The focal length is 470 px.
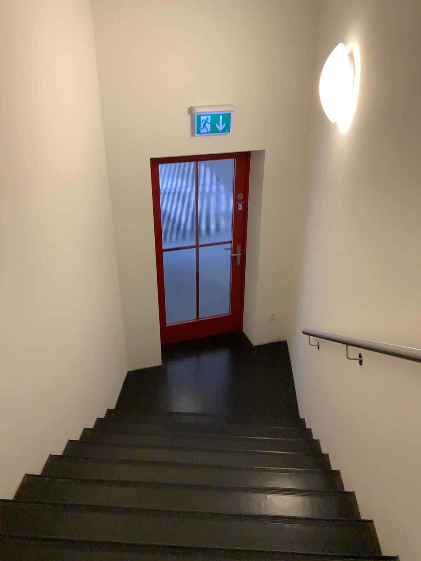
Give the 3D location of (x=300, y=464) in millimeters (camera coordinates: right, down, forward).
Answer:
(541, 1133, 2779)

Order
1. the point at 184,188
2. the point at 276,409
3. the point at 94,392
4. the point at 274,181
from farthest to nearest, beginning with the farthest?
the point at 184,188, the point at 274,181, the point at 276,409, the point at 94,392

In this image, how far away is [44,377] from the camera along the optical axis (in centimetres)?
253

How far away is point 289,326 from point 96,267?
2339 millimetres

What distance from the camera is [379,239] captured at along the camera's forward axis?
6.46 feet

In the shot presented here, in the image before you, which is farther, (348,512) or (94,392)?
(94,392)

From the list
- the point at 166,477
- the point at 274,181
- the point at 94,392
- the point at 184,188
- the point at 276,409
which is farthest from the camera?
the point at 184,188

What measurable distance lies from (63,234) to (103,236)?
882 millimetres

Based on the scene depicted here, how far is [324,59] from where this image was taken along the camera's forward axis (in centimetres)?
335

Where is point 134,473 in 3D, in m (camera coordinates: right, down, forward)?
(-0.40, 1.05, 2.46)

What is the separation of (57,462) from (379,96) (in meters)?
2.51

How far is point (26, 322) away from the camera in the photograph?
2.31 meters

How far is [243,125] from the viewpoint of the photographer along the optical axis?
155 inches

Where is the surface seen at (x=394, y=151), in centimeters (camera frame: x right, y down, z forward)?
(72, -48, 182)

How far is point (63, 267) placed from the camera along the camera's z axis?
2783mm

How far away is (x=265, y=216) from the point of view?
14.8ft

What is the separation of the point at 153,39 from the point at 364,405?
2886mm

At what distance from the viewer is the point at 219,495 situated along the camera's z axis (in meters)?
2.23

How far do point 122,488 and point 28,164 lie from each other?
1.64 metres

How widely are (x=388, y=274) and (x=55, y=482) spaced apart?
1.89 m

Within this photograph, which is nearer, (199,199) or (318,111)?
(318,111)

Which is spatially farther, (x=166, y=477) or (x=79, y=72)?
(x=79, y=72)

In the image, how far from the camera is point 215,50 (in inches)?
142
